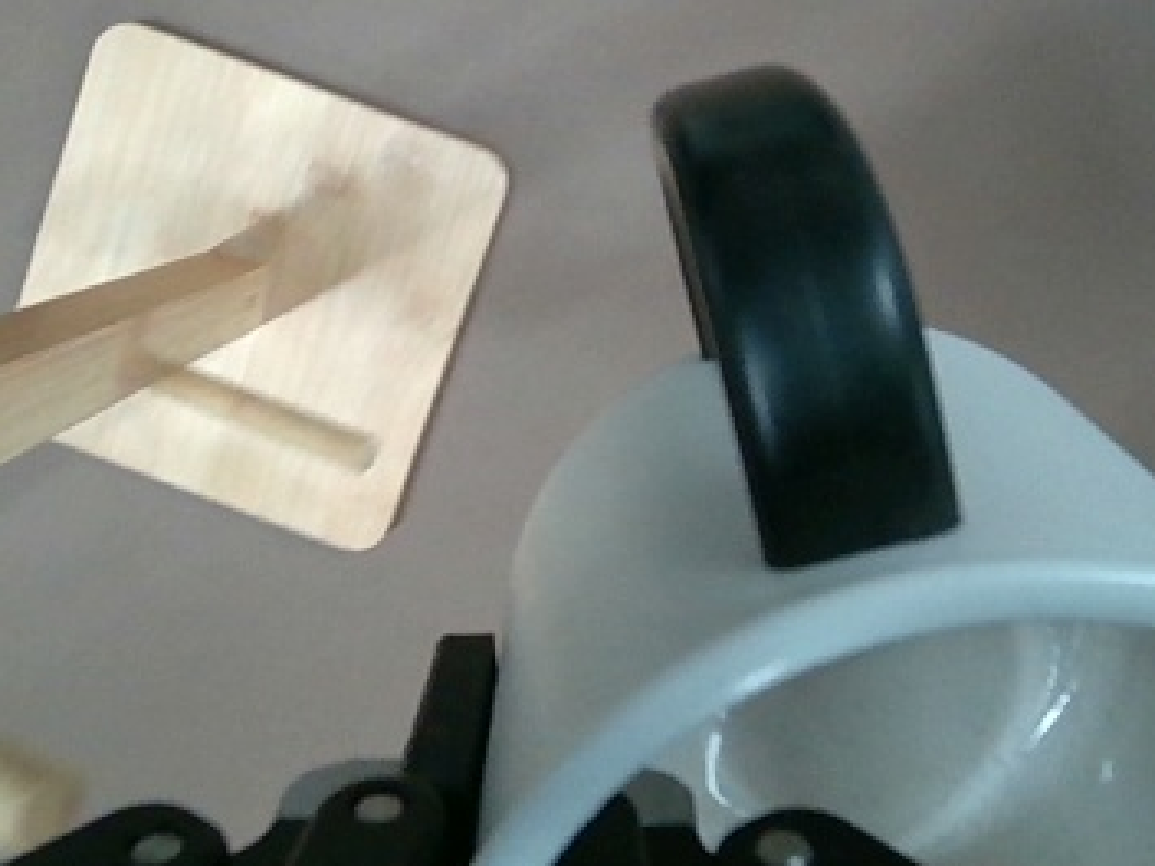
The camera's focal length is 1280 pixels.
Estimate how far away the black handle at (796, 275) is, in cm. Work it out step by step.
Real size ≈ 4.2 cm
Edge pixels: (747, 69), (863, 554)
Size in the image = √((863 - 747)² + (554 - 69)²) = 499 px
Distance = focal length × real size / size in the image = 1280 × 4.2 / 499 = 10.8 cm
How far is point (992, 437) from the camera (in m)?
0.131
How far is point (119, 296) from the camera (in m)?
0.373
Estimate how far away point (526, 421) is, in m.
0.483
